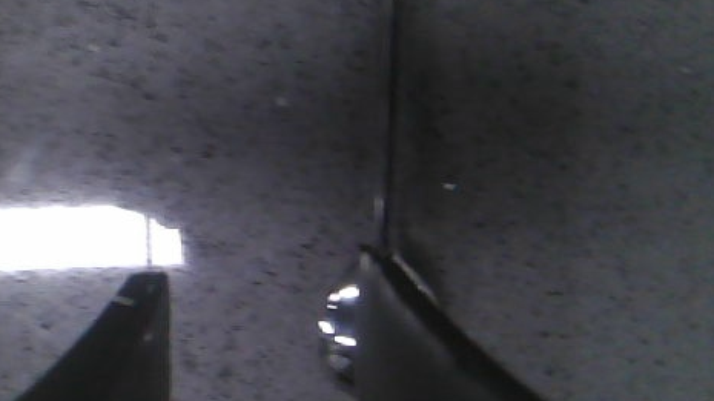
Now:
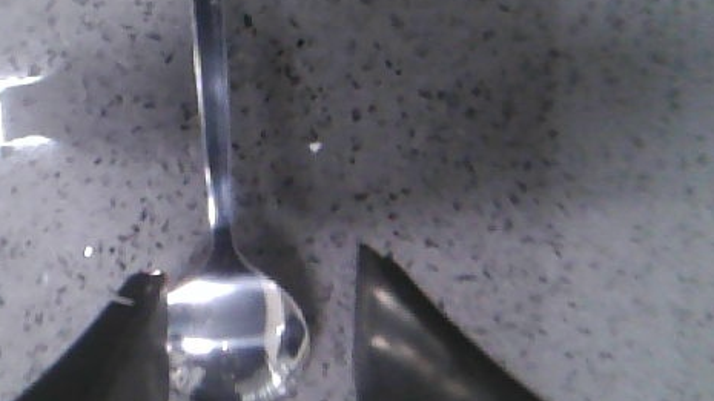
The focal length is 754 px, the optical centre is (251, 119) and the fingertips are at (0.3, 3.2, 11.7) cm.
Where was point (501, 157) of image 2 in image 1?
[584, 201]
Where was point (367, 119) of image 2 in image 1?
[488, 167]
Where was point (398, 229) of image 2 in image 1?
[506, 252]
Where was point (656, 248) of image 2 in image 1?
[697, 277]
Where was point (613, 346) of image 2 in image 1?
[665, 355]
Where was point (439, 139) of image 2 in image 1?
[540, 185]
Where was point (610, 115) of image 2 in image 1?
[662, 174]
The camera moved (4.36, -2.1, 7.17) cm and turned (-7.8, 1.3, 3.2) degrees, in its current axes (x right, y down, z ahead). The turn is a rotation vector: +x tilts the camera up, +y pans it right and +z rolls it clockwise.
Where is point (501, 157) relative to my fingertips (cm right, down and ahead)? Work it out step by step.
Match in image 1: (584, 201)
Lens distortion: small
Without the rotation = (584, 201) rotated by (7.8, -1.3, -3.2) degrees = (564, 80)
Disparity in y = 80 - 157 = -77 px
Pixels from centre = 80 - 119 = -39 px
Depth = (focal length * move down - pixels from centre * move ahead) / disparity = (754 * (-2.1) - (-39) * 7.17) / (-77) = (-1583.4 - (-279.63)) / (-77) = -1303.77 / (-77) = 16.9 cm
Right of the camera = (x - centre x) * depth / focal length = (501 - 251) * 16.9 / 754 = 5.6 cm
Down from the camera = (y - centre y) * depth / focal length = (157 - 119) * 16.9 / 754 = 0.9 cm
Offset = (right, down, depth) - fingertips = (5.6, 0.9, 16.9) - (0.3, 3.2, 11.7) = (5.3, -2.3, 5.2) cm
Is that point where the fingertips would close? no
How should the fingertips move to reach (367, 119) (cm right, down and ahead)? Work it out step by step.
Match in image 1: (488, 167)
Lens distortion: small
Without the rotation = (488, 167) rotated by (7.8, -1.3, -3.2) degrees = (469, 51)
Disparity in x = 469 - 367 = 102 px
Pixels from centre = 469 - 251 = 218 px
Depth = (focal length * move right - pixels from centre * move ahead) / disparity = (754 * 4.36 - 218 * 7.17) / 102 = (3287.44 - 1563.06) / 102 = 1724.38 / 102 = 16.9 cm
Right of the camera = (x - centre x) * depth / focal length = (367 - 251) * 16.9 / 754 = 2.6 cm
Down from the camera = (y - centre y) * depth / focal length = (119 - 119) * 16.9 / 754 = 0.0 cm
Offset = (right, down, depth) - fingertips = (2.6, 0.0, 16.9) - (0.3, 3.2, 11.7) = (2.3, -3.2, 5.2) cm
Is that point where the fingertips would close? no
